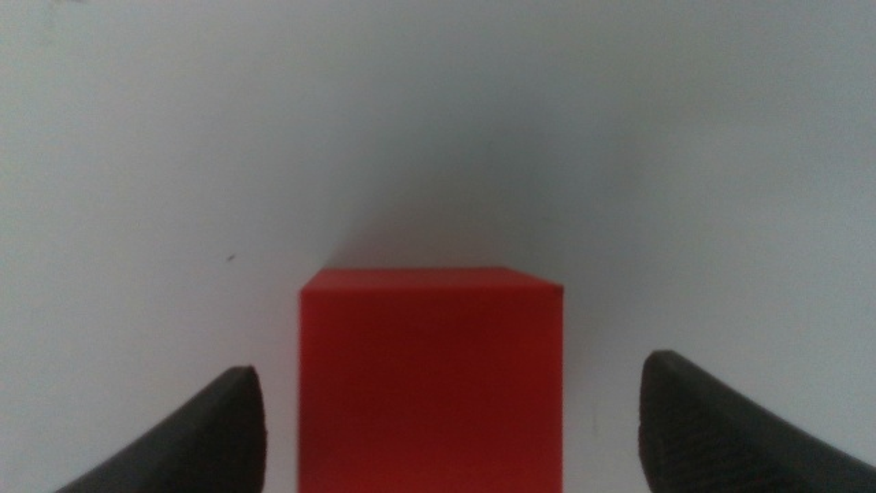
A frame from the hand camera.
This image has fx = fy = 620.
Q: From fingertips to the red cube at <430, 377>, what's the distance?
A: Around 8 millimeters to the red cube at <430, 377>.
